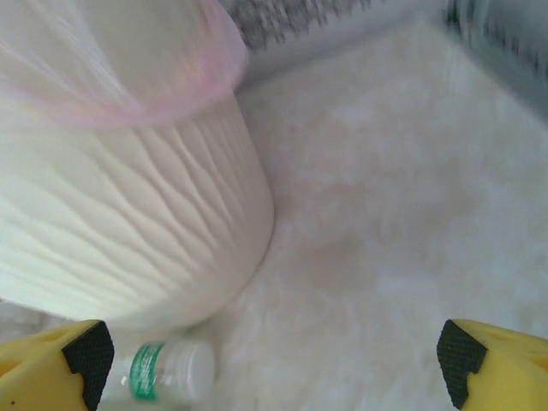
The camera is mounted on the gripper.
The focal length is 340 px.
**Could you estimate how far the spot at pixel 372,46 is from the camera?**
That's 442 millimetres.

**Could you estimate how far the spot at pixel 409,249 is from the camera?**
That's 273 millimetres.

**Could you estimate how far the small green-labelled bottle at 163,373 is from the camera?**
That's 228 millimetres.

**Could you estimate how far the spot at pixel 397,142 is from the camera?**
That's 339 millimetres.

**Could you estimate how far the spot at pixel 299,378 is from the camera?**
That's 243 millimetres.

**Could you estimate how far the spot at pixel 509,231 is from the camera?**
That's 258 millimetres.

